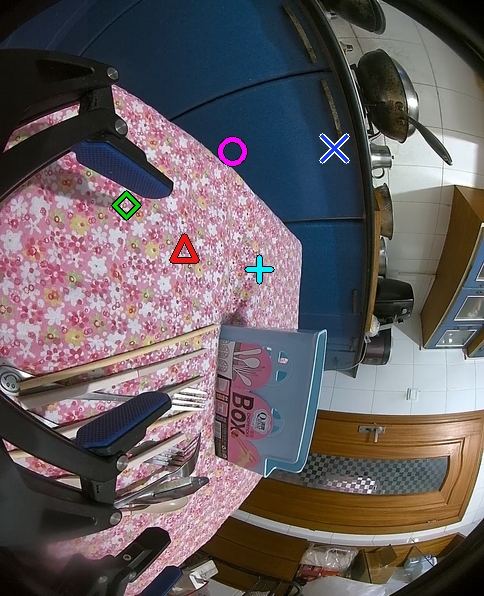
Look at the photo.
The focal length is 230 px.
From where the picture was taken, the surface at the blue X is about 38.6 centimetres away.
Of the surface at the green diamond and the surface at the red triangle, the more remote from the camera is the surface at the red triangle.
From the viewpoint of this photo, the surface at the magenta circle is 47.3 centimetres away.
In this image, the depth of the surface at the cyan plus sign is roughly 32.3 centimetres.
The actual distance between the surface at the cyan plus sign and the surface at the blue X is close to 34.2 centimetres.
